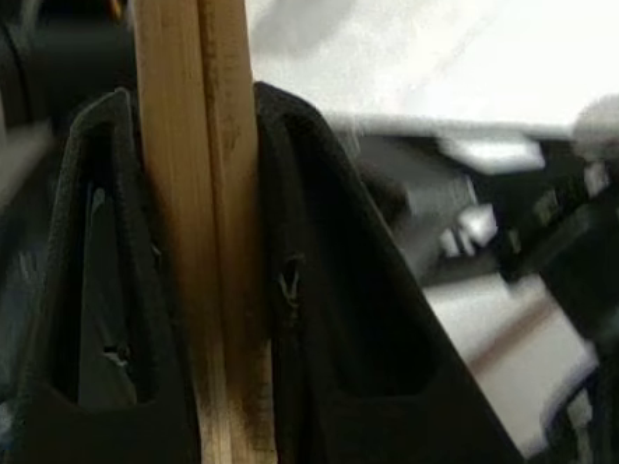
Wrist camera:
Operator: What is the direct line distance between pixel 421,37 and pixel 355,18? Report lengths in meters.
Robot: 0.16
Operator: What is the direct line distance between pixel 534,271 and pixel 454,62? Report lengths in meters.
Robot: 1.00
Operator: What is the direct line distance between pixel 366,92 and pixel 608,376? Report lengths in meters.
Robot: 0.99
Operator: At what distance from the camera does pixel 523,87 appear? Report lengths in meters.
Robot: 1.75
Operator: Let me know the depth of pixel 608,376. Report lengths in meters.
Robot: 0.60
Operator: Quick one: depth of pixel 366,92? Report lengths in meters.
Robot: 1.53
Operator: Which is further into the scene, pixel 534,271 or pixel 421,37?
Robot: pixel 421,37
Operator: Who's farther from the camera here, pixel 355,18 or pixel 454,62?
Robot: pixel 454,62
